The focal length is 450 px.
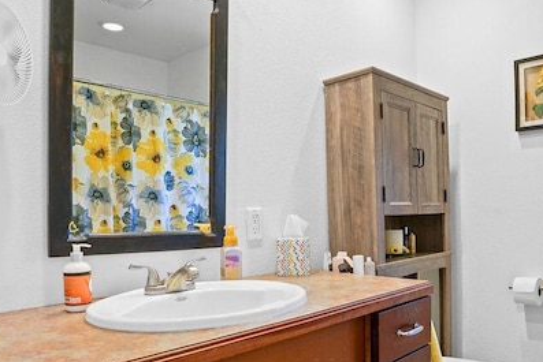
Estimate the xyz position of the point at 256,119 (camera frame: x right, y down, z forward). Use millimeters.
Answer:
(-53, -237, 1772)

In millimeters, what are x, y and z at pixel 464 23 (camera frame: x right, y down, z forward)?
(1051, -852, 2400)

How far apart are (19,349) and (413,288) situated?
105cm

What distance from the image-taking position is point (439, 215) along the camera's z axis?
2.32 meters

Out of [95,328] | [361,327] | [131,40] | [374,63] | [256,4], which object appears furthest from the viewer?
[374,63]

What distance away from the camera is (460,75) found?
2.40 m

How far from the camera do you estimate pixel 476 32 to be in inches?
92.3

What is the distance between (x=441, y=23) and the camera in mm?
2511

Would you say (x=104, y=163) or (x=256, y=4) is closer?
(x=104, y=163)

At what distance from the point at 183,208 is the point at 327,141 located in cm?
78

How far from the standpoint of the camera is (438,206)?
2219mm

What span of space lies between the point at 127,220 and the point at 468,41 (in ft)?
6.51

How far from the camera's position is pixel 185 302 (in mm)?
1285

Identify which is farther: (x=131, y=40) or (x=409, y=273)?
(x=409, y=273)

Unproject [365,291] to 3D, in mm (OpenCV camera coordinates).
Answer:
(284, 332, 1312)

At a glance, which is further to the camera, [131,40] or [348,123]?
[348,123]

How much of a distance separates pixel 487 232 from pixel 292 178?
1144mm

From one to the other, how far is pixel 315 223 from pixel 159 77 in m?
0.88

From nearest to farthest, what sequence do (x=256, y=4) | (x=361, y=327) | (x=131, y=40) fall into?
1. (x=361, y=327)
2. (x=131, y=40)
3. (x=256, y=4)

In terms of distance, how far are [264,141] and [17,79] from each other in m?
0.87

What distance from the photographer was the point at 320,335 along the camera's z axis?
3.60 feet

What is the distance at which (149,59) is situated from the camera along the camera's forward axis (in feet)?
4.87

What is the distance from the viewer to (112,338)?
902 millimetres
